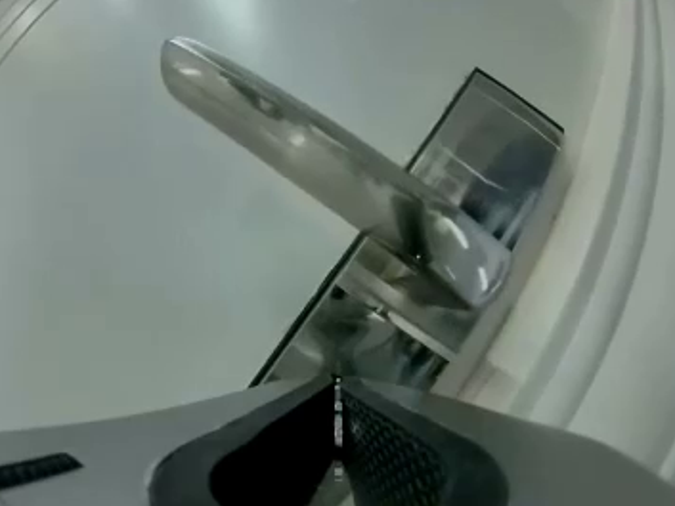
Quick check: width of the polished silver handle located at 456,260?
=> 2.0 cm
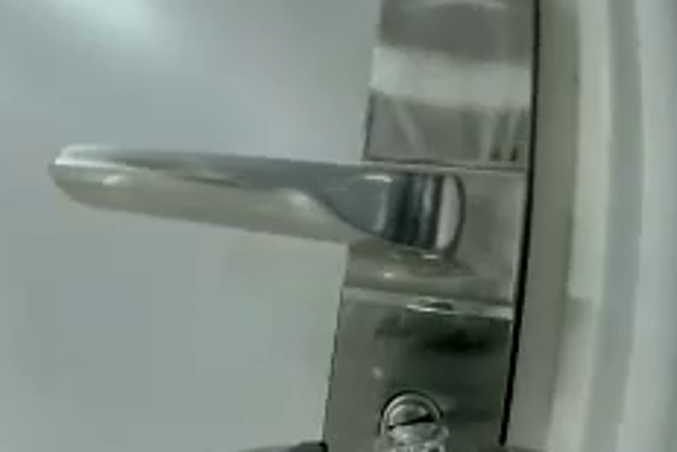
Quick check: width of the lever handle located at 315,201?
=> 2.0 cm
